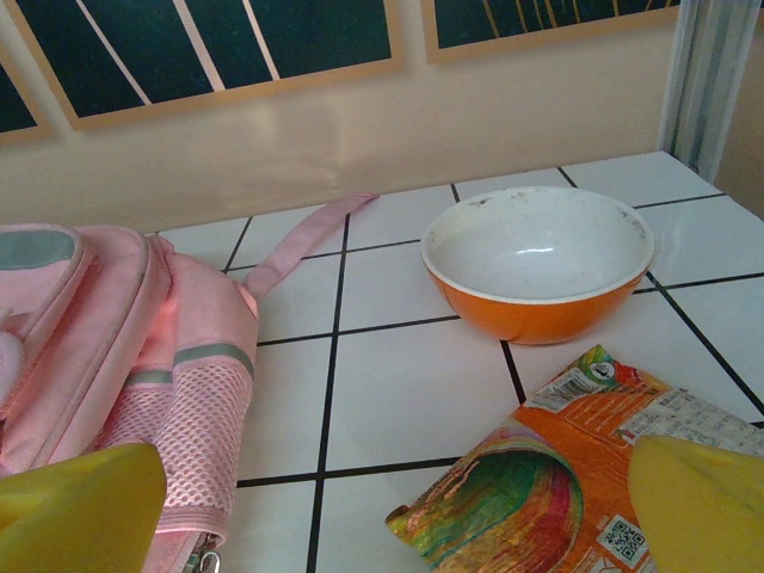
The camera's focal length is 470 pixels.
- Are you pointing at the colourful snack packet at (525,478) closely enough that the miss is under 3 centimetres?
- No.
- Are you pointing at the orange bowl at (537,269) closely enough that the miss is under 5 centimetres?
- No.
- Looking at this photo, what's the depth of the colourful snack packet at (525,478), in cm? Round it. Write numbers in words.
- Seventeen centimetres.
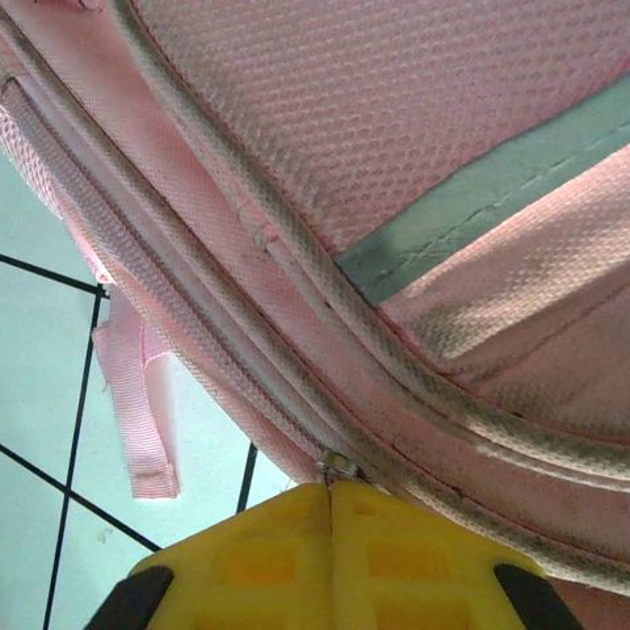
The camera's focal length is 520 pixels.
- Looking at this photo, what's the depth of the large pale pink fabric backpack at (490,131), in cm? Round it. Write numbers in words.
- Eight centimetres.
